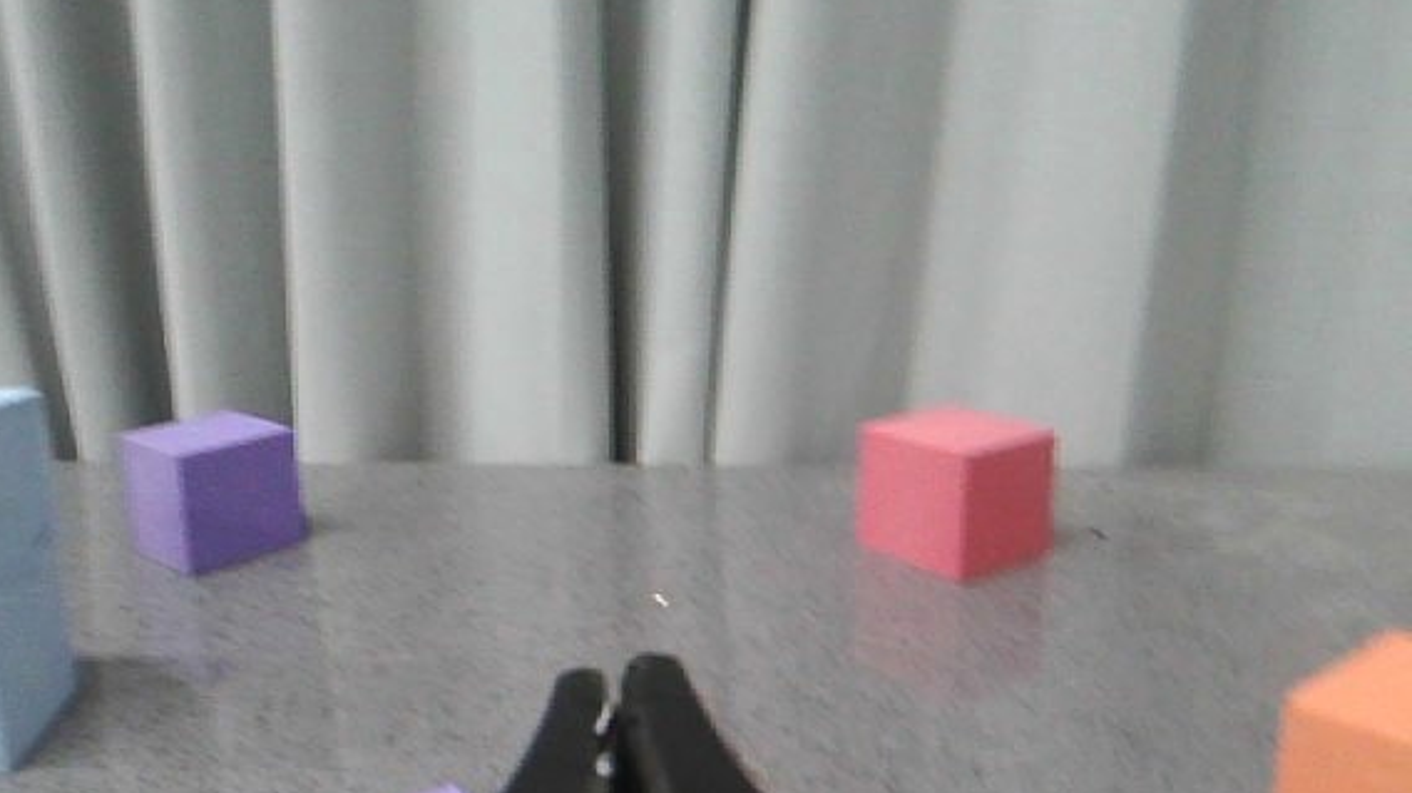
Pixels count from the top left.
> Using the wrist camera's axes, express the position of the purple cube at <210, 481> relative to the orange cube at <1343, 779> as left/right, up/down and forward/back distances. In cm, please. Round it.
left: 36 cm, up: 6 cm, forward: 28 cm
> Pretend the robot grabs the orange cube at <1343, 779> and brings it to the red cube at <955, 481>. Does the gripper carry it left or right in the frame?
left
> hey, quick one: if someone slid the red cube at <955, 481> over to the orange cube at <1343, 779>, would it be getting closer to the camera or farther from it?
closer
